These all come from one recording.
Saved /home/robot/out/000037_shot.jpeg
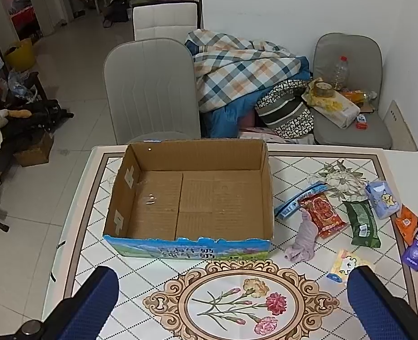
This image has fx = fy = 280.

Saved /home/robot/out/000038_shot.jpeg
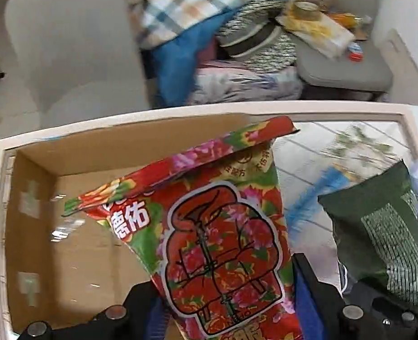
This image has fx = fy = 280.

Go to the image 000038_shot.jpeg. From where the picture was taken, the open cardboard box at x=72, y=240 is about 1.2 ft away.
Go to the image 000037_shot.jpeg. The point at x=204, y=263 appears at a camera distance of 1.9 ft.
